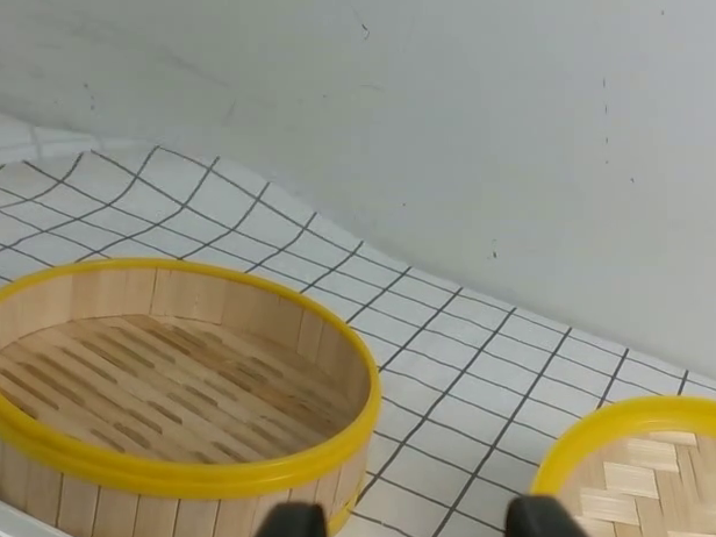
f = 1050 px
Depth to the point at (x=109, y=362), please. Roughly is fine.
From where the picture was taken, the point at (x=109, y=362) is about 62 centimetres away.
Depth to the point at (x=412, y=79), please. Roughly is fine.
From where the picture was taken, the point at (x=412, y=79) is about 86 centimetres away.
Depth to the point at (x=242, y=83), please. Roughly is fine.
From where the picture was taken, the point at (x=242, y=83) is about 93 centimetres away.
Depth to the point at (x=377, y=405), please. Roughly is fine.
From where the picture was taken, the point at (x=377, y=405) is about 56 centimetres away.
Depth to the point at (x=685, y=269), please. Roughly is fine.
From where the picture was taken, the point at (x=685, y=269) is about 81 centimetres away.
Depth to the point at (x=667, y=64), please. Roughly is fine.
From where the picture was taken, the point at (x=667, y=64) is about 77 centimetres away.
